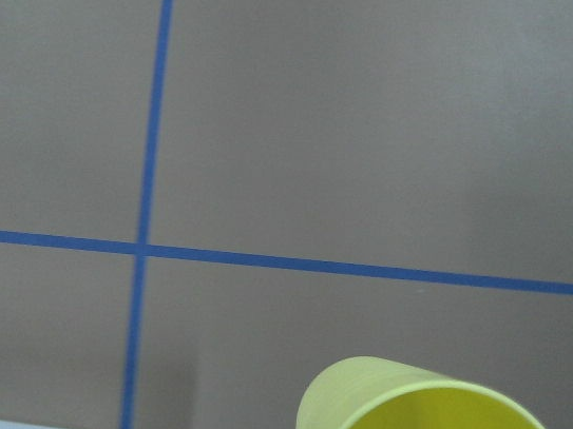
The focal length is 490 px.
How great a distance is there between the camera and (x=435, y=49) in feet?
1.545

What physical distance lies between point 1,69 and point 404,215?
0.382 metres

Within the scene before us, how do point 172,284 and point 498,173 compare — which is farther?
point 498,173

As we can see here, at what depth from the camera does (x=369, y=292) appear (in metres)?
0.428

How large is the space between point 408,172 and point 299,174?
100 mm

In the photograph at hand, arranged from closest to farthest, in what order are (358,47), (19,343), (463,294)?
1. (19,343)
2. (463,294)
3. (358,47)

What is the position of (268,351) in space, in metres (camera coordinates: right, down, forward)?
(-0.015, 0.116, 0.412)

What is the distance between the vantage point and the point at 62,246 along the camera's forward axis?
41.1cm

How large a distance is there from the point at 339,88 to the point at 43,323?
1.080 ft

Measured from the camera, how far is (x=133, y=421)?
394mm

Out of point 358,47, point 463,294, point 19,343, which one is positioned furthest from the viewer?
point 358,47

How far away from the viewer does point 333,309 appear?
423mm

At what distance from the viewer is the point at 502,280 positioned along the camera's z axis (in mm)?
441

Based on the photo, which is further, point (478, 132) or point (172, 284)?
point (478, 132)

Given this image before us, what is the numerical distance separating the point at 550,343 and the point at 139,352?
0.355m

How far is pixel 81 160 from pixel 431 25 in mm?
346

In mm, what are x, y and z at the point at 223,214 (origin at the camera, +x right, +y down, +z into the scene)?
(-55, 0, 427)

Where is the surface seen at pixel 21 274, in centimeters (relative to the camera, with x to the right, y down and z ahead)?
(-22.2, 5.1, 40.4)

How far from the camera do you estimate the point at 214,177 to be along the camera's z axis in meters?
0.432

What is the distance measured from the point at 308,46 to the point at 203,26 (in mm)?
99

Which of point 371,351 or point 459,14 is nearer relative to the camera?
point 371,351

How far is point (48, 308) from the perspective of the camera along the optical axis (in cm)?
40.1

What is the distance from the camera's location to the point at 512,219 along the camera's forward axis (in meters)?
0.451
